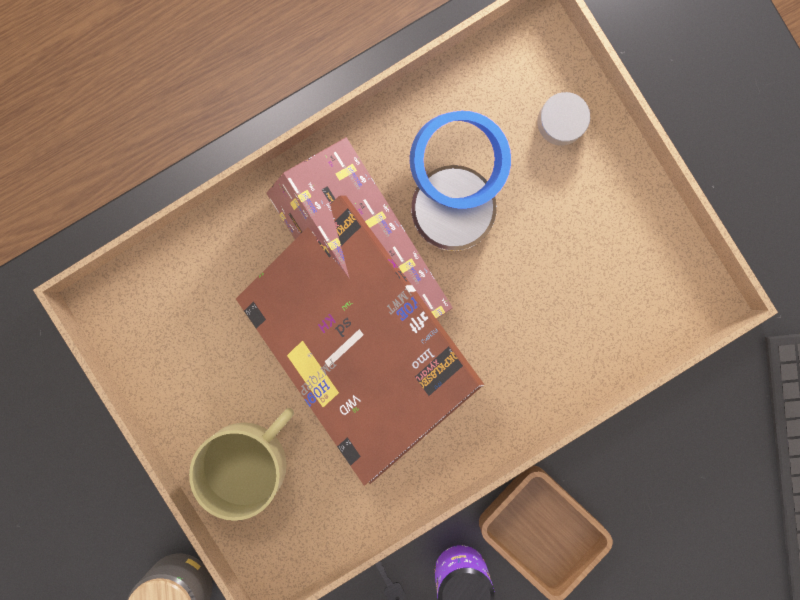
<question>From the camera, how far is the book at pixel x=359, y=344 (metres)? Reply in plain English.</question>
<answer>It's about 1.42 metres away.</answer>
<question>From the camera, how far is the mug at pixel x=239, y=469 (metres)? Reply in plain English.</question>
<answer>It's about 1.51 metres away.</answer>
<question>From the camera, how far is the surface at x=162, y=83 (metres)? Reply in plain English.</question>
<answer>It's about 2.29 metres away.</answer>
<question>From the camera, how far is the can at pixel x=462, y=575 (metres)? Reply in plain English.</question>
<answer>It's about 1.39 metres away.</answer>
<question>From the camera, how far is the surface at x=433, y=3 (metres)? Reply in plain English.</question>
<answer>It's about 2.29 metres away.</answer>
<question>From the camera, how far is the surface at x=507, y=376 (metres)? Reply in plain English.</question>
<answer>It's about 1.52 metres away.</answer>
